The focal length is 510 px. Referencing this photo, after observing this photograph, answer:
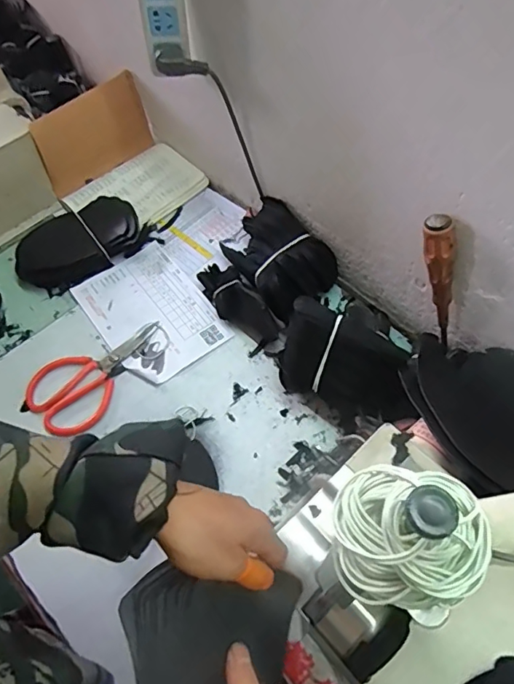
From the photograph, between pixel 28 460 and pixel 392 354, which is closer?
pixel 28 460

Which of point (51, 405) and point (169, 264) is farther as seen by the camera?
point (169, 264)

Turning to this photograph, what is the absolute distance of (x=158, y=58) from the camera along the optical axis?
0.598 meters

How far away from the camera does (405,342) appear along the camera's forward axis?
69.8 centimetres

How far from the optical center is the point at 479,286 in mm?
543

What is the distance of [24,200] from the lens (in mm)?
782

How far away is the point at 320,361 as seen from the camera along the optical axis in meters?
0.593

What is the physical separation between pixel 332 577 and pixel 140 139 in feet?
2.440

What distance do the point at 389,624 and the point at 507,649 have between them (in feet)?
0.289

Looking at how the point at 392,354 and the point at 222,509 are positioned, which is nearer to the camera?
the point at 222,509

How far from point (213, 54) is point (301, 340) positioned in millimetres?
363

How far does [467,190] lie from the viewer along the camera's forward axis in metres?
0.472

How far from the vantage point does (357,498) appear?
0.863 ft

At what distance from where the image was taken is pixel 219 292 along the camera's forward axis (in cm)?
69.0

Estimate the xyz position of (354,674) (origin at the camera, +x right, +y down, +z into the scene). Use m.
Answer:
(0.073, 0.248, 0.385)

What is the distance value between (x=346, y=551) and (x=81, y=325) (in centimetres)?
55.6

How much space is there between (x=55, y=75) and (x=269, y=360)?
2.171 ft

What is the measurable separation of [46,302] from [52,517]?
0.486 m

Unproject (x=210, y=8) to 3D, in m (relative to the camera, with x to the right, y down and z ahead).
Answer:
(-0.052, -0.379, 0.566)

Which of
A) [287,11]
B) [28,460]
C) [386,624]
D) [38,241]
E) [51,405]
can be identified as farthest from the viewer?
[38,241]

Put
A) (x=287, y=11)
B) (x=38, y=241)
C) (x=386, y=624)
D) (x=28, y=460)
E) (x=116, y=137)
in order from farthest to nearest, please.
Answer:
(x=116, y=137), (x=38, y=241), (x=287, y=11), (x=386, y=624), (x=28, y=460)

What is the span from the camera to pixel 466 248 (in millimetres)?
517

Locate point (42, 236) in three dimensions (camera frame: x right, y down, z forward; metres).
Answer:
(-0.315, -0.156, 0.753)
